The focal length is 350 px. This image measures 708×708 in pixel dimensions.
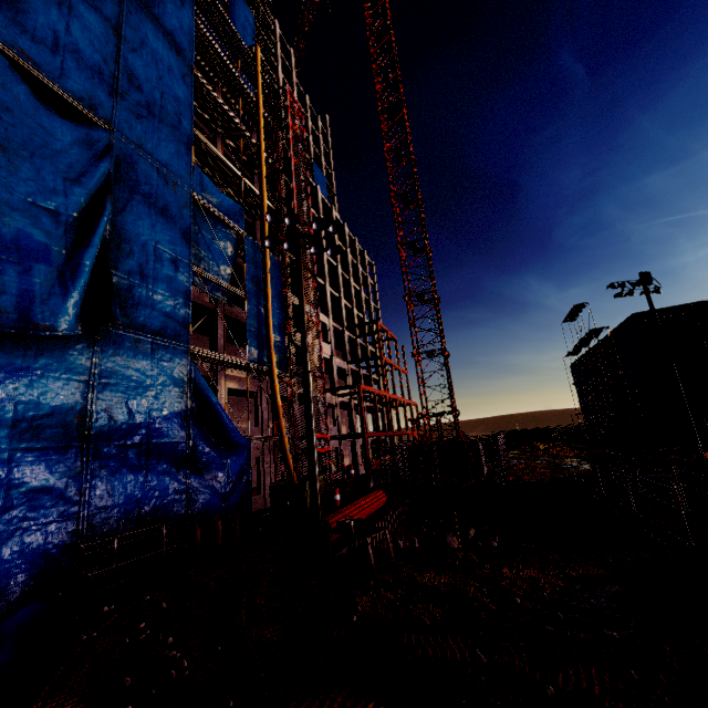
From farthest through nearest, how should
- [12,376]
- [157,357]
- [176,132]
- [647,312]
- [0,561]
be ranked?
[647,312] → [176,132] → [157,357] → [12,376] → [0,561]

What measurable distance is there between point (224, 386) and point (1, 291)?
36.7 ft

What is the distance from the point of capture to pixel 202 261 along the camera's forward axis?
18.1m

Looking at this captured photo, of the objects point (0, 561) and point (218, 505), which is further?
point (218, 505)

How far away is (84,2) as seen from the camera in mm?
13688

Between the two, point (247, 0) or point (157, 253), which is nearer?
point (157, 253)

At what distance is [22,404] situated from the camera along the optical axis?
960 cm

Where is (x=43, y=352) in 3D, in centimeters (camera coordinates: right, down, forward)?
(-901, -5, 1028)

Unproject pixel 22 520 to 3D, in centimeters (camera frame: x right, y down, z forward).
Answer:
(-858, 431, 916)

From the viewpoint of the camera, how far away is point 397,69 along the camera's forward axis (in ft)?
119

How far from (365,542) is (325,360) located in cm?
2698

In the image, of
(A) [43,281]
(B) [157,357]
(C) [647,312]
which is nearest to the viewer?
(A) [43,281]

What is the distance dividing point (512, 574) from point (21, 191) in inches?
653

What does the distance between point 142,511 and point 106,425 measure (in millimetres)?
3248

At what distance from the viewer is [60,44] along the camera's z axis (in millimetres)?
12453

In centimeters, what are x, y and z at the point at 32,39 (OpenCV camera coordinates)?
(-1052, -1031, 1159)

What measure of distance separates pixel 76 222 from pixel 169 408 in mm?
7147

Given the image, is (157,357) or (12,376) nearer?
(12,376)

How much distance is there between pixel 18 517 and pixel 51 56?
48.3 ft

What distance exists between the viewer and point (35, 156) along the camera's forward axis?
1077 cm

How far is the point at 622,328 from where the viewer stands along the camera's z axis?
33750 millimetres

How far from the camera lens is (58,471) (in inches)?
397

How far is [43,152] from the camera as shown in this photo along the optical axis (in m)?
11.0
